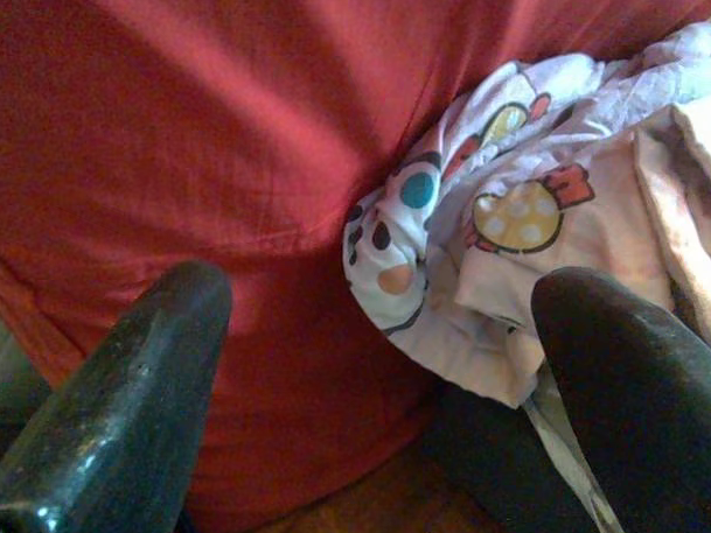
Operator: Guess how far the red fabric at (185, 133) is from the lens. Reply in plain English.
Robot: The depth of the red fabric at (185, 133) is 157 millimeters.
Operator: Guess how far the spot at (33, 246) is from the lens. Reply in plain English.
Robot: The depth of the spot at (33, 246) is 173 millimeters.
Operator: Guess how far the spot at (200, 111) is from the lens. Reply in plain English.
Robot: The depth of the spot at (200, 111) is 152 millimeters.
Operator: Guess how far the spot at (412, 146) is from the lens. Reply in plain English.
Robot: The depth of the spot at (412, 146) is 281 millimeters.
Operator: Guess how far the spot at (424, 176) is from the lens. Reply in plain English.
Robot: The depth of the spot at (424, 176) is 254 millimeters.
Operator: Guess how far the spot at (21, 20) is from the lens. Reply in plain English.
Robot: The depth of the spot at (21, 20) is 110 millimeters.
